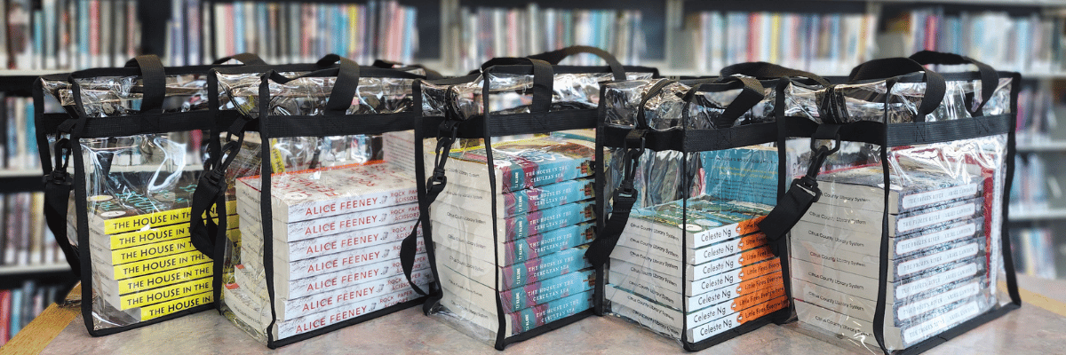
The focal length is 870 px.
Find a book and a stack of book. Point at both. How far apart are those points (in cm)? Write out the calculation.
Book: at (891, 287), depth ~ 87.5 cm
Stack of book: at (913, 255), depth ~ 89.2 cm
Gap across the image ~ 4.2 cm
Depth gap = 89.2 - 87.5 = 1.7 cm
Straight-line distance = sqrt(gap across the image**2 + depth gap**2) = sqrt(4.2**2 + 1.7**2) = 4.5 cm
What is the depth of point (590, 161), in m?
0.97
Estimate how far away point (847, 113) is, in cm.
87.1
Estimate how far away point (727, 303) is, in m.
0.93
